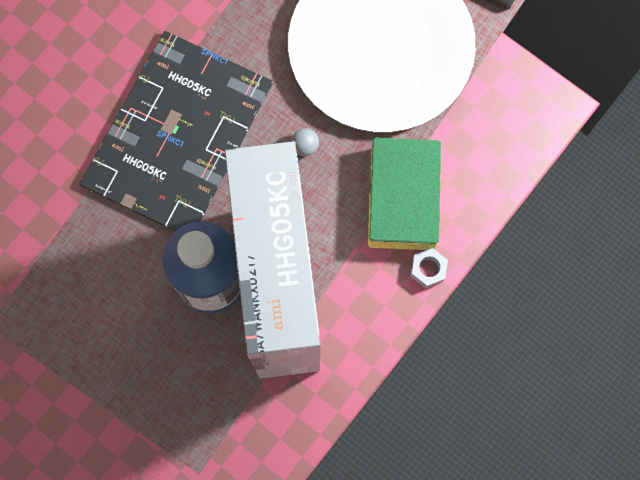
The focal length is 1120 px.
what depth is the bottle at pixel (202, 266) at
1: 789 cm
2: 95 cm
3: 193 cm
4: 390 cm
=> 2: 95 cm
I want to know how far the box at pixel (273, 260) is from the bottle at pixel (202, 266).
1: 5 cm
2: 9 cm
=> 2: 9 cm
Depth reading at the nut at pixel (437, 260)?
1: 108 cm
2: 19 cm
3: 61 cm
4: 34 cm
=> 1: 108 cm
